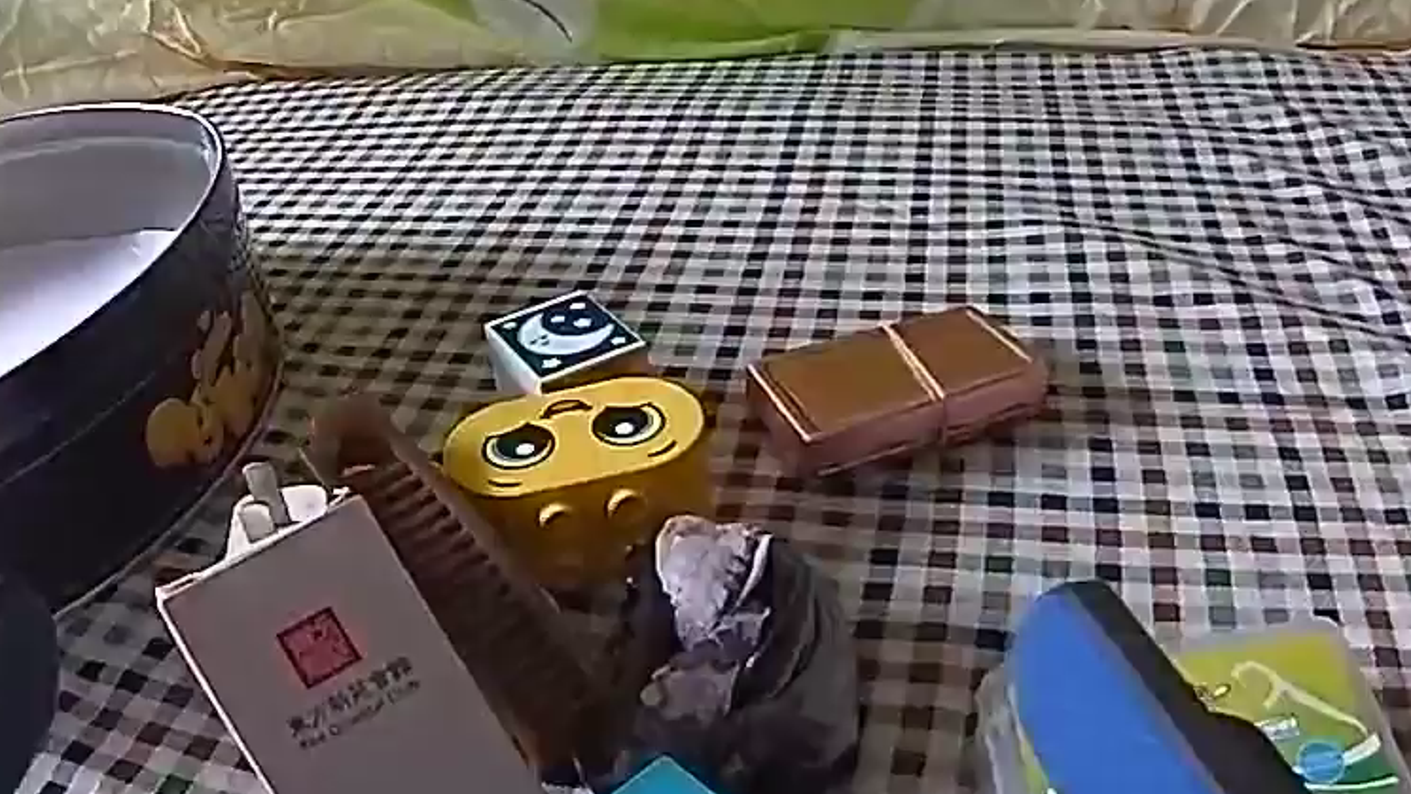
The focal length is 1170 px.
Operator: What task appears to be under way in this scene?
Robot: No definite task is evident, although the assorted items may be laid out for picking up or sorting.
Operator: distance between the grey card box seen at (360, 730) and the yellow face brick seen at (574, 463)? Tell me briefly.
Robot: Approximately 0.095 meters.
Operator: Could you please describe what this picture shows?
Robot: The picture shows a checked cloth on which a round dark tin, a brown comb, a pale card box, a yellow toy brick with a face, a white block with a moon design, a brown rectangular object and several other small items are placed.
Operator: For my lab report, what is the width of the yellow face brick seen at (574, 463)? Tell me briefly.
Robot: roughly 0.054 meters
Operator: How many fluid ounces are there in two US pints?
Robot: 32 US fluid ounces.
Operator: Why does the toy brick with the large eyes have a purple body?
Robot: The toy brick with the large eyes is in fact yellow, not purple.
